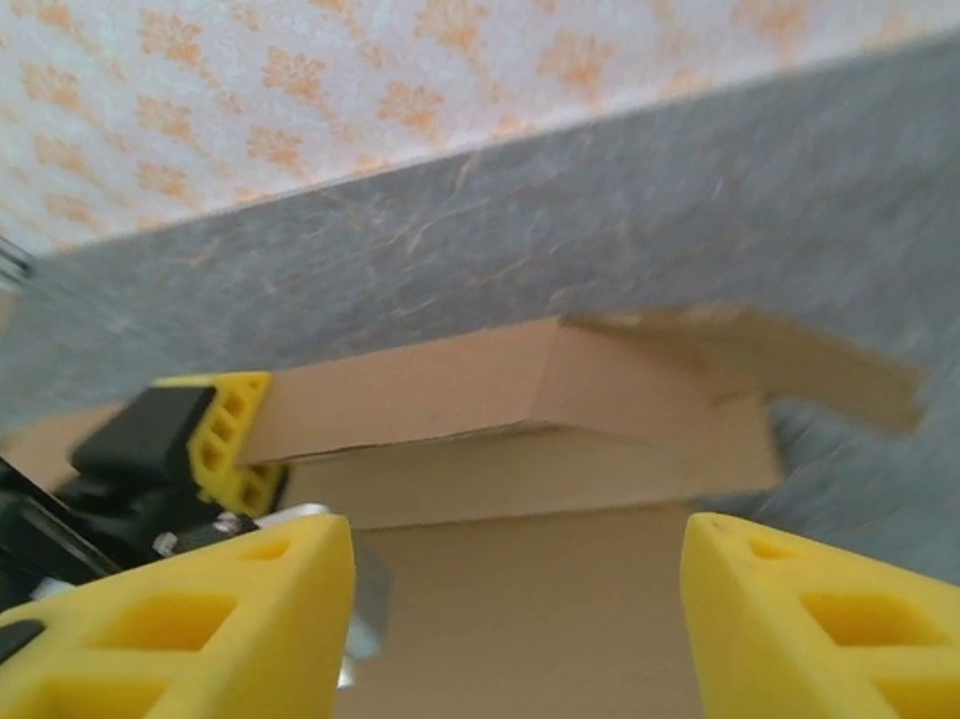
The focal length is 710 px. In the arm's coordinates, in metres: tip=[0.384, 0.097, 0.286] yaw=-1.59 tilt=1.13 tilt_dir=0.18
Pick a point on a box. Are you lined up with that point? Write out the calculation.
Box: pixel (525, 477)
Spot straight below the gripper: (771, 716)
Error right in the picture ≈ -0.107 m
Error up in the picture ≈ 0.119 m
Picture right, in the arm's axes = (cos(yaw), sin(yaw)) = (cos(-1.59), sin(-1.59)) = (-0.019, -1.000)
Picture up, in the arm's axes = (-sin(yaw), cos(yaw)) = (1.000, -0.019)
Move = error right × picture right + error up × picture up = -0.107 × (-0.019, -1.000) + 0.119 × (1.000, -0.019) = (0.121, 0.105) m
Target = tip + move = (0.384, 0.097) + (0.121, 0.105) = (0.505, 0.202) m
Length of the move = √(0.121² + 0.105²) = 0.160 m
Lined up (within 0.02 m)? 0.160 ≥ 0.02, so no
